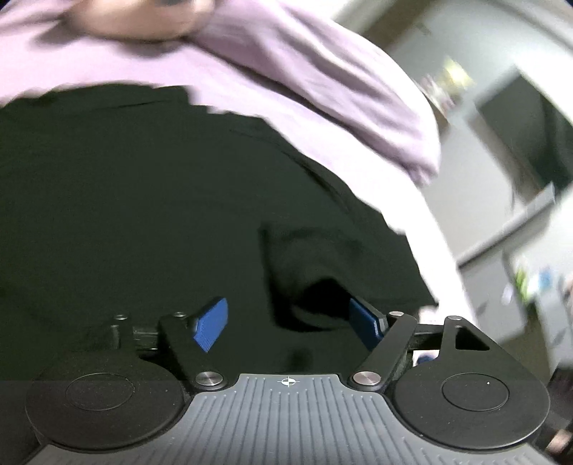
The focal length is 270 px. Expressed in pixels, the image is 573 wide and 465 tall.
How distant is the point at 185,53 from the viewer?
1.303 feet

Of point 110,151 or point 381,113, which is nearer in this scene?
point 110,151

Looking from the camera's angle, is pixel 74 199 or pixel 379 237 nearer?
pixel 74 199

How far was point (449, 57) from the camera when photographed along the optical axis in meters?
1.70

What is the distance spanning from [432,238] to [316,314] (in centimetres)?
40.1

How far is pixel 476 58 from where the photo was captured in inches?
57.25

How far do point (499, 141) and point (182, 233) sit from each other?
2.08 m

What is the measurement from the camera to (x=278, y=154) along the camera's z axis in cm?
33.3

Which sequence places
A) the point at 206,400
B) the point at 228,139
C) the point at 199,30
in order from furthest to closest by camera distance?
the point at 199,30
the point at 228,139
the point at 206,400

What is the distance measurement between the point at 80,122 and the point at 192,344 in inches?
10.16

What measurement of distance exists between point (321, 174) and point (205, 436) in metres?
0.34

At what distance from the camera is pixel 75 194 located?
157 millimetres

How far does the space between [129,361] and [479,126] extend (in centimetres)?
224.4

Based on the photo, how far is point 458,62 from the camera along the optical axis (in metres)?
1.61

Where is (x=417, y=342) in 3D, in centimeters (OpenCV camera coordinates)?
(4.9, 4.0, 8.6)

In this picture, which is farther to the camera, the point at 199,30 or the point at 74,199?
the point at 199,30

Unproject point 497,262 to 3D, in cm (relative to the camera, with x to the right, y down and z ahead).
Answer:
(120.8, 14.9, 117.1)

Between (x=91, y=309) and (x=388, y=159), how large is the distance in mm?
640

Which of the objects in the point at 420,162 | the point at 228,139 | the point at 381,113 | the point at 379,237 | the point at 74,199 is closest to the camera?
the point at 74,199

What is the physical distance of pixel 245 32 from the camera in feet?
1.29

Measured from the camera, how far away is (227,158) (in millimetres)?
276

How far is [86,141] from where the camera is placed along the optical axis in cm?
18.5

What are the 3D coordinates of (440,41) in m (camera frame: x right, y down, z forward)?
(1.520, -1.928, 1.769)
